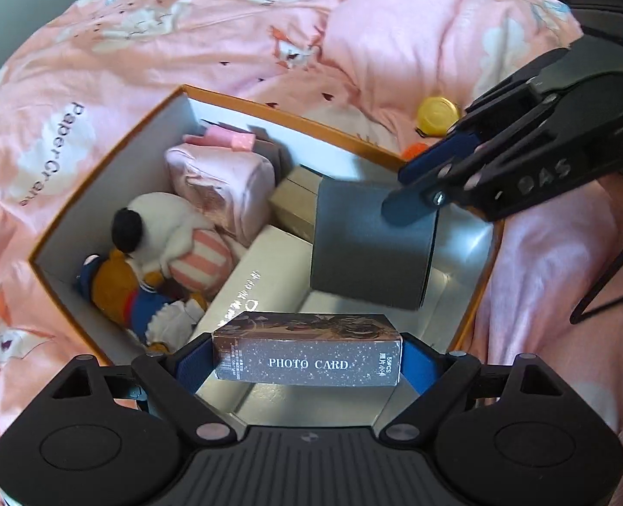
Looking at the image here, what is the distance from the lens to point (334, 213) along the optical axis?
0.187 metres

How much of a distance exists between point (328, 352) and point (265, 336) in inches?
1.07

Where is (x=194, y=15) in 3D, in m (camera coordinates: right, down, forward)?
(-0.219, -0.452, 0.458)

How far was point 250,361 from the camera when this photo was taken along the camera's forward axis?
0.417ft

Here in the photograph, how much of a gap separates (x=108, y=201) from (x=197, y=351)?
0.682 feet

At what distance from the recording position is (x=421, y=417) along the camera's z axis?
63mm

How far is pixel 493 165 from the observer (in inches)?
4.07

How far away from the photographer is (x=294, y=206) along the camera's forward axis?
260 millimetres

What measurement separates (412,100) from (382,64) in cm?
6.0

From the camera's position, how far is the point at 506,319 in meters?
0.233

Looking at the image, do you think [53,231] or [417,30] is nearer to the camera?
[53,231]

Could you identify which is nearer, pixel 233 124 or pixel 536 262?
pixel 536 262

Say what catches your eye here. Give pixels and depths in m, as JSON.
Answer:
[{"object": "tan box", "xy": [295, 206], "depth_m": 0.260}, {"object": "grey box", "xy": [368, 249], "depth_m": 0.184}, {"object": "white box", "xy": [260, 284], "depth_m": 0.262}, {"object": "open orange storage box", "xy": [108, 161], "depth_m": 0.229}]

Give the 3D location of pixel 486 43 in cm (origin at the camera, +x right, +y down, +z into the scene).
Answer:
(20.7, -25.1, 28.1)

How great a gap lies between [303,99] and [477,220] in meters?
0.260

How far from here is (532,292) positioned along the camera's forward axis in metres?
0.223

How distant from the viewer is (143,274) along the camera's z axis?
24.0 centimetres

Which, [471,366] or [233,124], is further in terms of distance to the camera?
[233,124]
